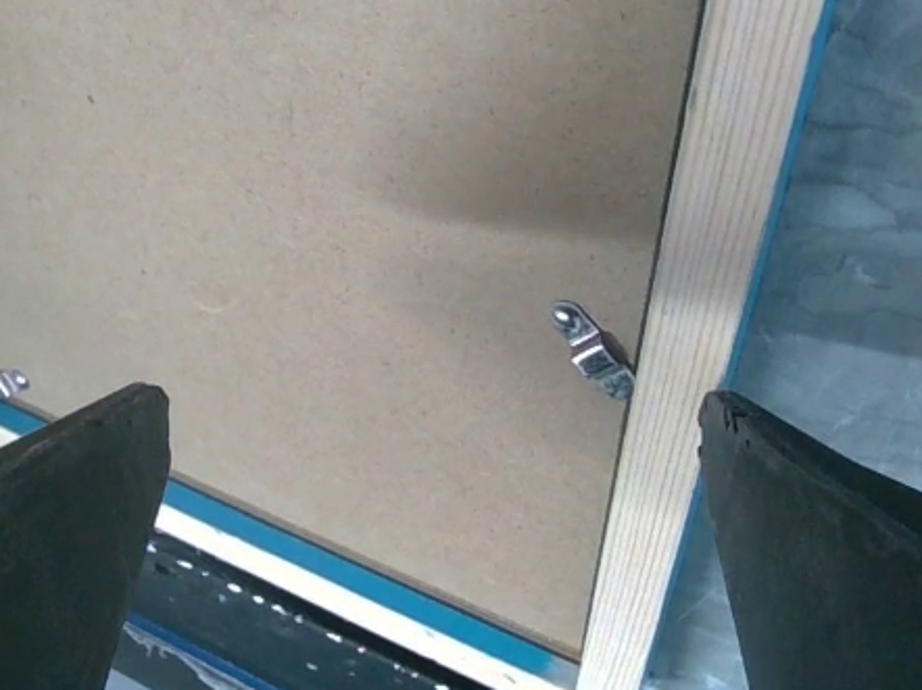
### Is the gripper lined up with the metal clip seen at 599,357 to within 0.8 in?
no

### What's the z-distance of the metal clip seen at 599,357 from the camera?
Looks like 7.0 in.

